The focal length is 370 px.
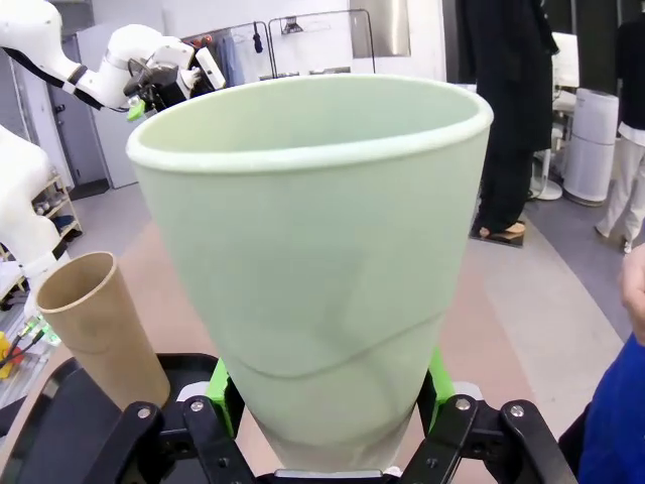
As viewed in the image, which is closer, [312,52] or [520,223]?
[520,223]

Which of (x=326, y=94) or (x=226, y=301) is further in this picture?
(x=326, y=94)

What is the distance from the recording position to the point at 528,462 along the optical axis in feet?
0.238

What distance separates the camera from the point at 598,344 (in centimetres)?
128.1

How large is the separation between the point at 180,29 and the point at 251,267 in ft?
13.480

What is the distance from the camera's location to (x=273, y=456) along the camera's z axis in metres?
0.280

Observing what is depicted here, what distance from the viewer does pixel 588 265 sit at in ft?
5.664

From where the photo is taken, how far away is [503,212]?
196.2cm

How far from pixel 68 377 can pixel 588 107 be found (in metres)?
2.878

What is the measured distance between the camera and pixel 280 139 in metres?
0.113

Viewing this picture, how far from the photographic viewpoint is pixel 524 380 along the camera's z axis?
0.310 metres

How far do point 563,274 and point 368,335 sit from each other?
2070mm

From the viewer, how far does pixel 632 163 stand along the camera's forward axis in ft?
5.056

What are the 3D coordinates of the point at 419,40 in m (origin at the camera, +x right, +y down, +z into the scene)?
(0.936, -2.148, 3.226)

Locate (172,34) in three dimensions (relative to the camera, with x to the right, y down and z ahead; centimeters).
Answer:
(-162.5, -227.3, 312.7)

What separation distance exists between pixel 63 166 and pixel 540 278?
16.674 feet

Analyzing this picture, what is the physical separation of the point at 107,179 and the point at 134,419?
5.013 metres

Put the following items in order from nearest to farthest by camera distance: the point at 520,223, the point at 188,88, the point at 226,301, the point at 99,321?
the point at 226,301
the point at 99,321
the point at 188,88
the point at 520,223

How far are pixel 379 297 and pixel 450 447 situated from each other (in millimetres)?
49

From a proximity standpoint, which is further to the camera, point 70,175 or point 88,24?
point 70,175

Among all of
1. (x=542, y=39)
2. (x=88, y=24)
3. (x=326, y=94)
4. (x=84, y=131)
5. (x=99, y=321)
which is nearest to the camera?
(x=326, y=94)

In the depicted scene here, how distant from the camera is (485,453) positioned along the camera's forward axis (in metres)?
0.089

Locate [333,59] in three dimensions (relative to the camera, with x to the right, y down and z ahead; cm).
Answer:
(5.2, -192.7, 334.0)
